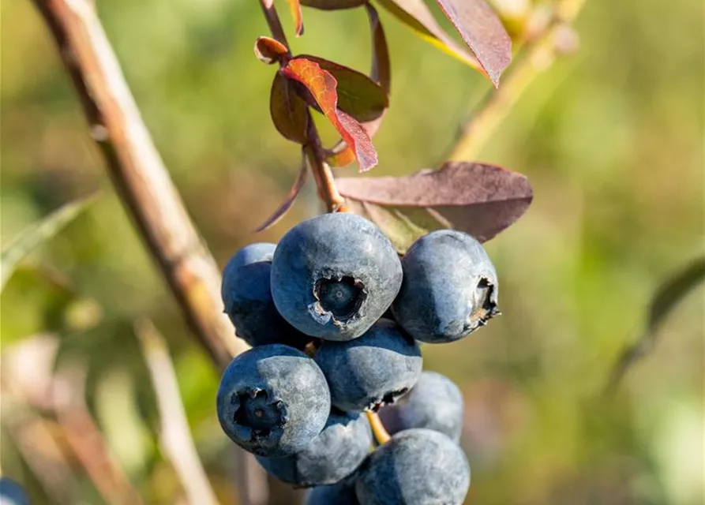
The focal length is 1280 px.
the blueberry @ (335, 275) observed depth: 5.9 in
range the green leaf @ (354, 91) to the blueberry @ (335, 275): 1.0 in
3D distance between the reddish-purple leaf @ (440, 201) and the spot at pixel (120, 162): 2.8 in
